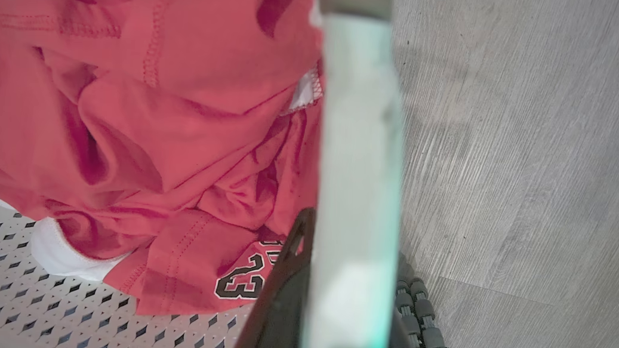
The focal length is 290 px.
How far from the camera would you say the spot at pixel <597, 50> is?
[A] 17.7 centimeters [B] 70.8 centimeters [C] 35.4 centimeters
C

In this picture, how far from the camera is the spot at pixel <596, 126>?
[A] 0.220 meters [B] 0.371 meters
B

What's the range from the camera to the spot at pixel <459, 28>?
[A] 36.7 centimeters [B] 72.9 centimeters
A

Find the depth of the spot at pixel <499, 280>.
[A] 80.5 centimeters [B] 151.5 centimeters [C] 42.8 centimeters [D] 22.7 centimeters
C

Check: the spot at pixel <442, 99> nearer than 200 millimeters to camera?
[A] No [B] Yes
A

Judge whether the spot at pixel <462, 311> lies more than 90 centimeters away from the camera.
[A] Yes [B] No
B

